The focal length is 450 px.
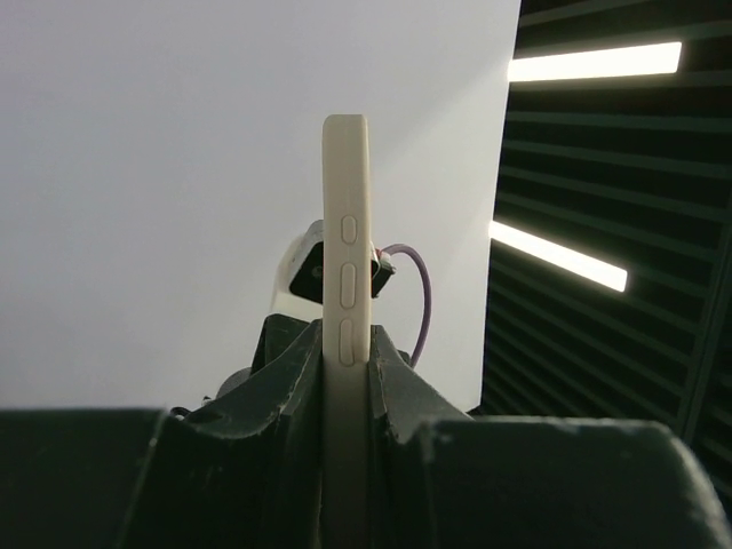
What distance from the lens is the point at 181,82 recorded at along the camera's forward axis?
0.617 meters

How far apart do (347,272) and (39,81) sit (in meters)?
0.639

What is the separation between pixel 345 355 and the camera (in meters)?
0.111

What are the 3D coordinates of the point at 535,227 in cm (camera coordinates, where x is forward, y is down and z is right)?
(256.1, -30.0, 98.3)

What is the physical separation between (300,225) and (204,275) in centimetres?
17.8

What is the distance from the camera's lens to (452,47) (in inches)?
30.53

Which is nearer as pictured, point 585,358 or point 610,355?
point 610,355

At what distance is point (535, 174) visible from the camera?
2.447 m

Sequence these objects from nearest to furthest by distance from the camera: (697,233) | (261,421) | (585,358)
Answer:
1. (261,421)
2. (697,233)
3. (585,358)

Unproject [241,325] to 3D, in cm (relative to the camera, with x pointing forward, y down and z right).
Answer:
(78.4, 8.0, -21.2)

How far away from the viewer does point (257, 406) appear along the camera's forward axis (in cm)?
7.9

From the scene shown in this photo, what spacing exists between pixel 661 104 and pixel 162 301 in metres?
1.908

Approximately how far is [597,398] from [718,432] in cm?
57.4

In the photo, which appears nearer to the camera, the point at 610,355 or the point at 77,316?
the point at 77,316

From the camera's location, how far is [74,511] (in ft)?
0.098

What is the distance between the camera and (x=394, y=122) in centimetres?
78.2

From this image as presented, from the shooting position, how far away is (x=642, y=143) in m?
1.825
